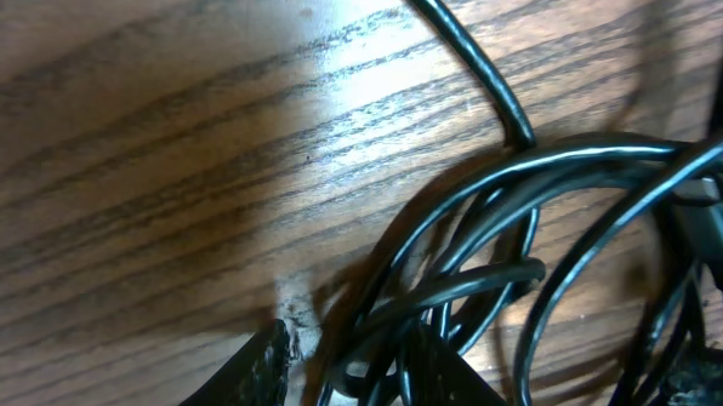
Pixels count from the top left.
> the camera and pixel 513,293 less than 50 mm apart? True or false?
false
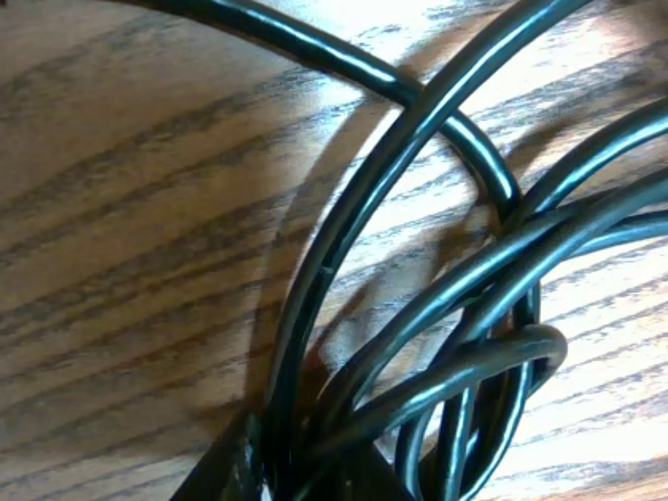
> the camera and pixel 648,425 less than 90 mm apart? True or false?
false
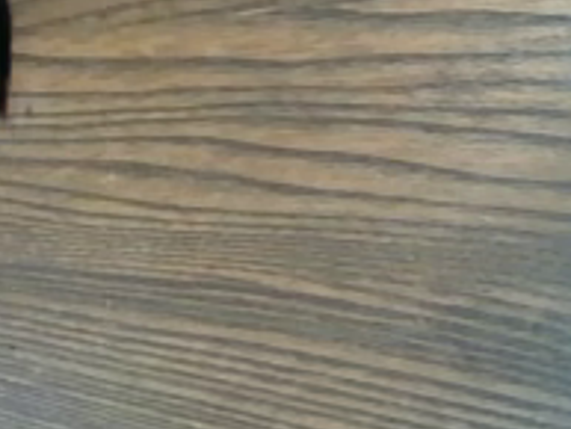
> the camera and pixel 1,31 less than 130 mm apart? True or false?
false
